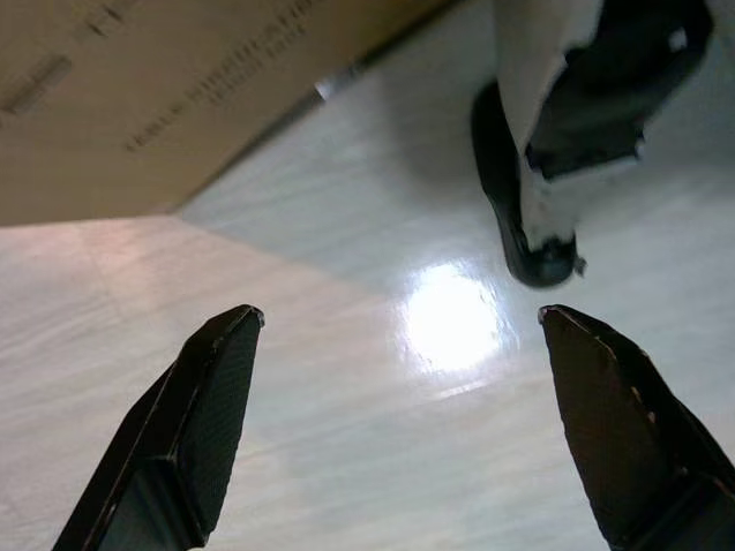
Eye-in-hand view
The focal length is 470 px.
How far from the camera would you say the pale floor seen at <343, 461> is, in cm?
About 55.4 cm.
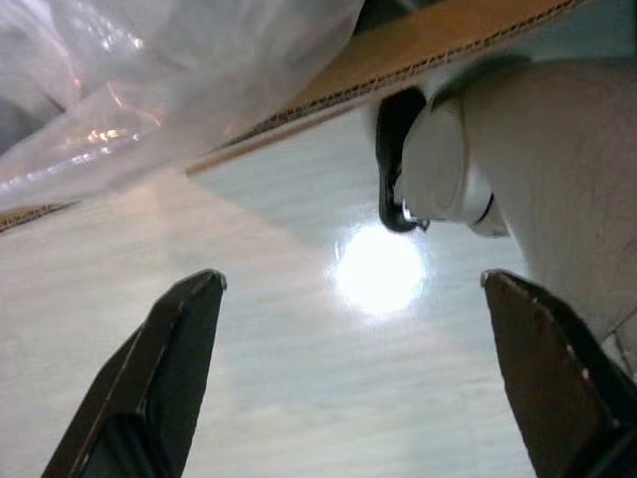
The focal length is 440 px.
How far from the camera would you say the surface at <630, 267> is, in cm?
About 10.6 cm.
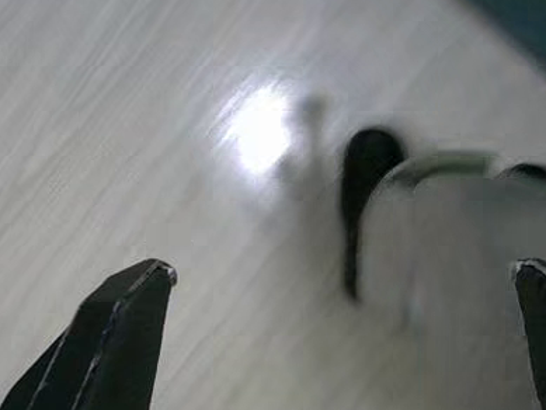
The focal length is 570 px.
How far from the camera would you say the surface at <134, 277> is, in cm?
About 9.7 cm.
